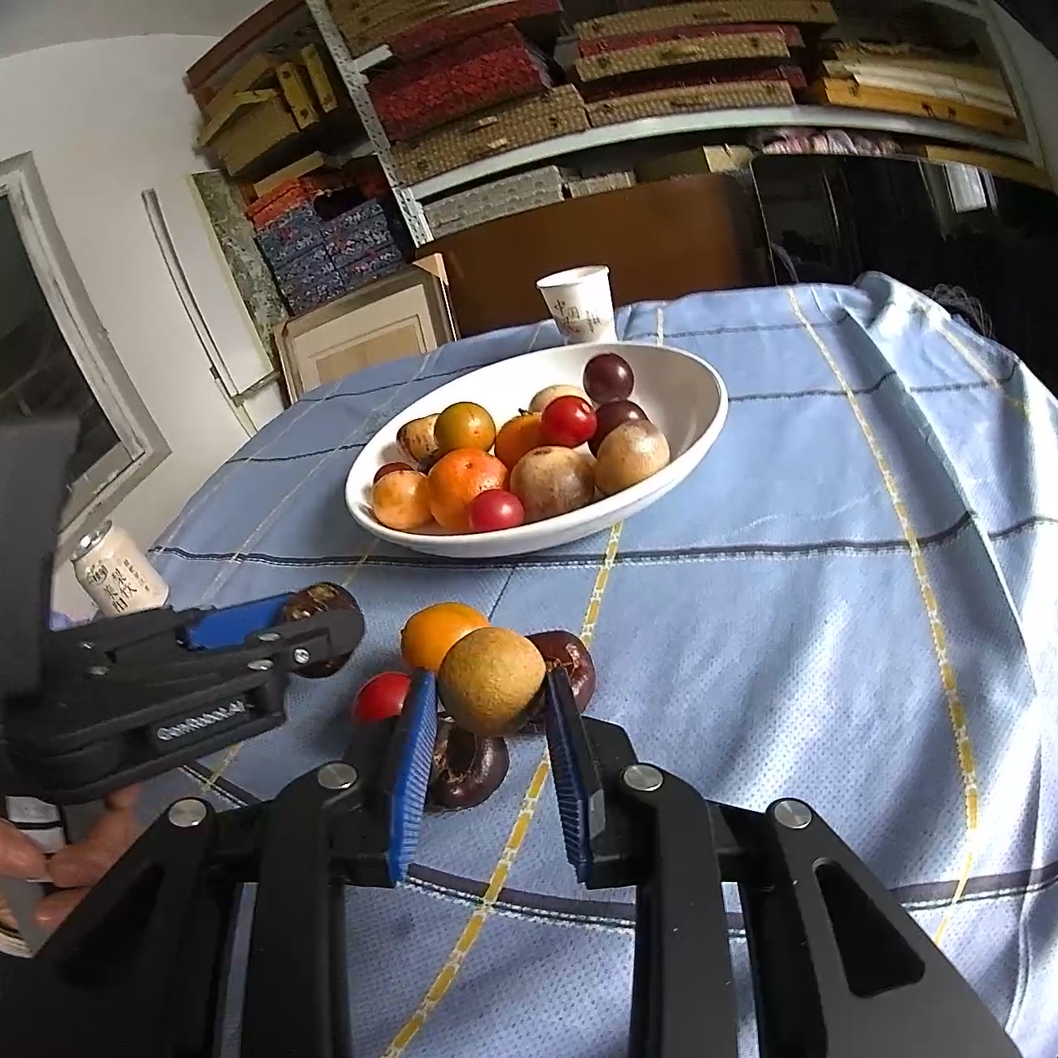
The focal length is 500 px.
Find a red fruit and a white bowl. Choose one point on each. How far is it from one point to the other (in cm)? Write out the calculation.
Red fruit: at (495, 509), depth: about 24.1 cm
White bowl: at (681, 391), depth: about 31.9 cm
Offset in the image plane: about 15.9 cm
Depth offset = 31.9 - 24.1 = 7.8 cm
Distance = sqrt(offset in the image plane^2 + depth offset^2) = sqrt(15.9^2 + 7.8^2) = 17.7 cm
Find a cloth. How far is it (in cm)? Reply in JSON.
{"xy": [879, 616], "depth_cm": 16.3}
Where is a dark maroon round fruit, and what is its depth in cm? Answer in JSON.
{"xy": [608, 376], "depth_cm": 34.0}
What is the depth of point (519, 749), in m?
0.184
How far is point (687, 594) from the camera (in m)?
0.212
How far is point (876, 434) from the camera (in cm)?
24.3
